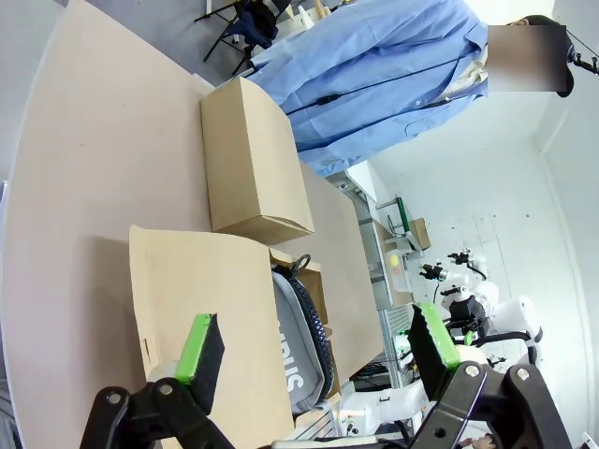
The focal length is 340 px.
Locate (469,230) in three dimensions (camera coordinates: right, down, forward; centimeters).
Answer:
(182.2, 1.2, 333.3)

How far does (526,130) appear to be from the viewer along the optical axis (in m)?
3.035

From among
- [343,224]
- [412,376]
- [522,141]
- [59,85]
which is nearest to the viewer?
[59,85]

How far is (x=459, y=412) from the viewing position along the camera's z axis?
0.237ft

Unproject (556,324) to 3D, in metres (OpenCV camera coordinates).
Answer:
(2.644, 0.974, 2.684)

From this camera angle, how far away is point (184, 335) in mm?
297

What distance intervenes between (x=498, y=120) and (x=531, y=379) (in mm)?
3672

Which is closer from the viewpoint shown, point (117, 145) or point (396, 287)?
point (117, 145)

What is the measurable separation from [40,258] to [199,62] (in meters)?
2.101

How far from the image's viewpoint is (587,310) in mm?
2503

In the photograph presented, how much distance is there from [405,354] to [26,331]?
236.1 cm

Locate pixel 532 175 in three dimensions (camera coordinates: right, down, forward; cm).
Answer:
(261.5, -60.8, 315.9)

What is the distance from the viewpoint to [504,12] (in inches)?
79.06

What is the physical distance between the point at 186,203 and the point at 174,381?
1.261ft

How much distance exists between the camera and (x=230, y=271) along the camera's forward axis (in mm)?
368

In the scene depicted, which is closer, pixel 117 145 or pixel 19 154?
pixel 19 154

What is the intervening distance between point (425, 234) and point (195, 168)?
10.056 ft

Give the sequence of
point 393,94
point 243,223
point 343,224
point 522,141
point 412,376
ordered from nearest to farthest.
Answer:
point 243,223, point 393,94, point 343,224, point 412,376, point 522,141

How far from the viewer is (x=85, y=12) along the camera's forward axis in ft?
1.065

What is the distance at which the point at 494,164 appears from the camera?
11.031ft

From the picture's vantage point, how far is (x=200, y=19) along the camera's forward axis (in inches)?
79.61

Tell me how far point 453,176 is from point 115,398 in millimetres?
3942
